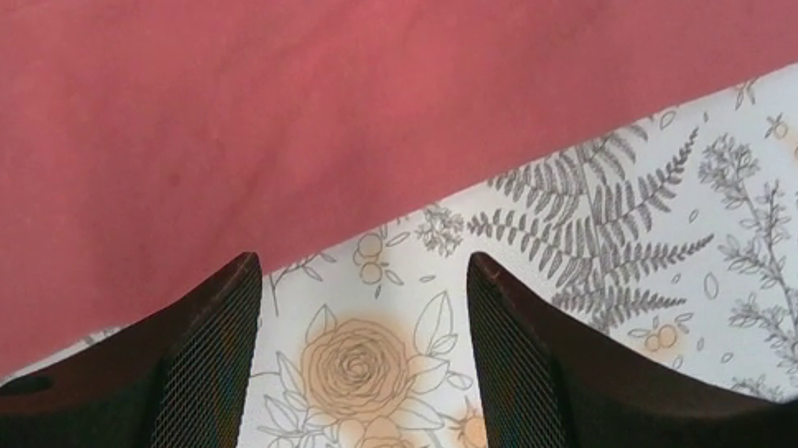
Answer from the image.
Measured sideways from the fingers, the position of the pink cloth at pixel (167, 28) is 0.072 meters to the left.
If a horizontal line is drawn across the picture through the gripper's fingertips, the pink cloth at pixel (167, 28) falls above it.
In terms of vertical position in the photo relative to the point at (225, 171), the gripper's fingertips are further down.
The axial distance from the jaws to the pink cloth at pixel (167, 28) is 0.111 meters.
